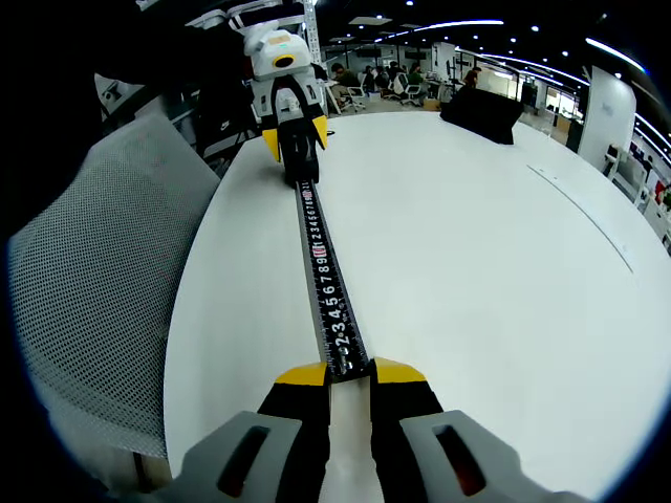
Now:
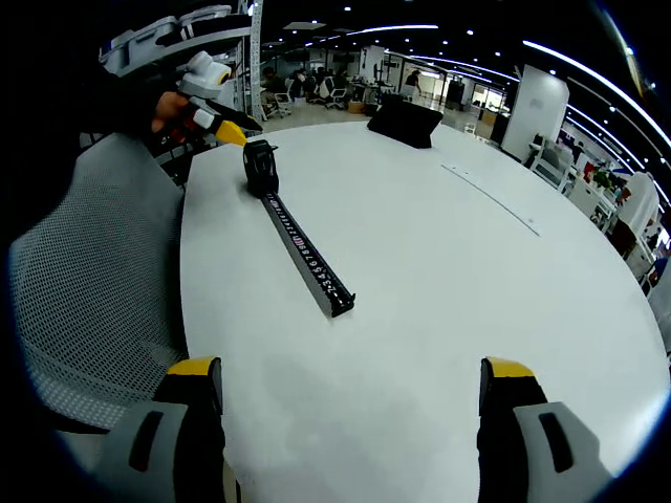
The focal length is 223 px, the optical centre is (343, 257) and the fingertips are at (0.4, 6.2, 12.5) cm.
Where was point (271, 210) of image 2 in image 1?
[299, 203]
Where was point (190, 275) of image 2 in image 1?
[194, 276]
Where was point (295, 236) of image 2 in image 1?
[317, 242]
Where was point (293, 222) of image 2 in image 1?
[321, 222]
